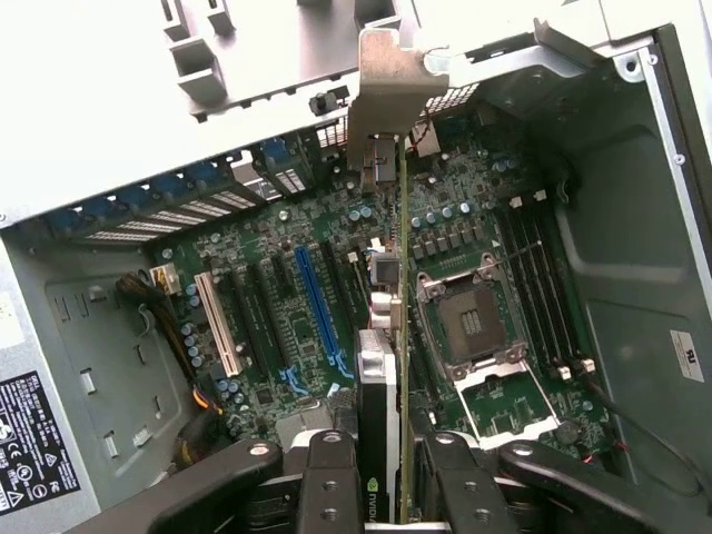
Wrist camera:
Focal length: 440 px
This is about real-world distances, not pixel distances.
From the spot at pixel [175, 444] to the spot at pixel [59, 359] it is 11.1 cm.
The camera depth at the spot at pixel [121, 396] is 26.8 cm.
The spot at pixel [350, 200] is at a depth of 35.7 cm.
